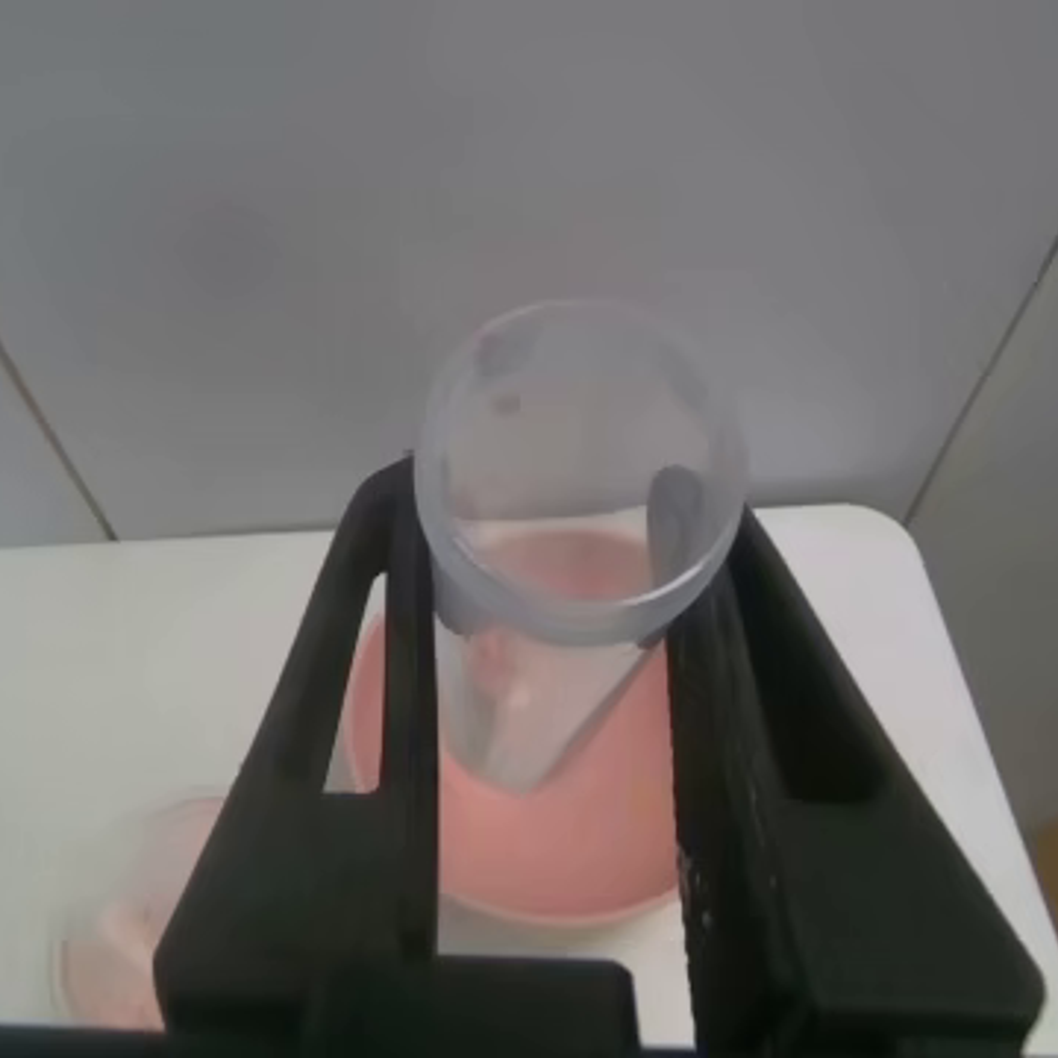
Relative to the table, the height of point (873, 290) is 130 millimetres.
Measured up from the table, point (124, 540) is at 0 millimetres.
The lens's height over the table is 376 millimetres.
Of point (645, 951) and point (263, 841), point (263, 841) is higher.
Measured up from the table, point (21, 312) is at 148 millimetres.
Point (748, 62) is 224 millimetres above the table.
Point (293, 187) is 193 millimetres above the table.
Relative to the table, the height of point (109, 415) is 90 millimetres.
